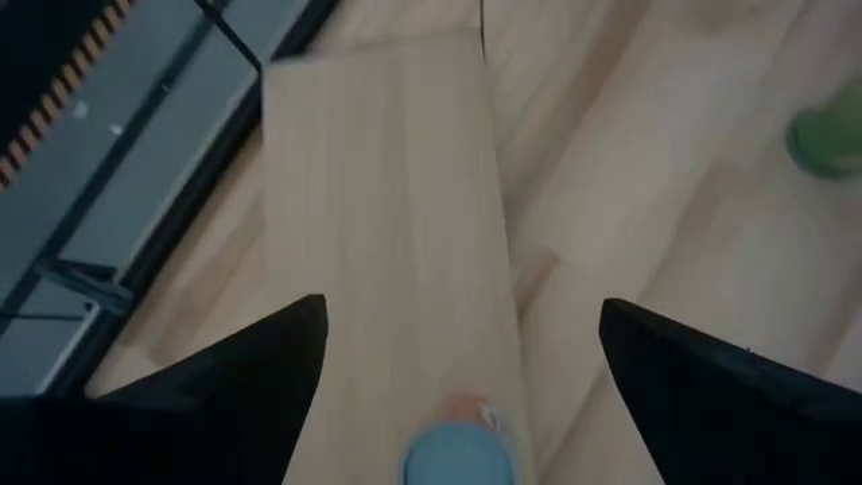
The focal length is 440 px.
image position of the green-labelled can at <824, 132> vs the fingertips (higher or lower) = higher
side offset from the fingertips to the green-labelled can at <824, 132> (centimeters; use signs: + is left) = -28.4
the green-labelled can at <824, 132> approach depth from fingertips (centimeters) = 24.0
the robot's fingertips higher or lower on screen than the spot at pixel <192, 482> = higher
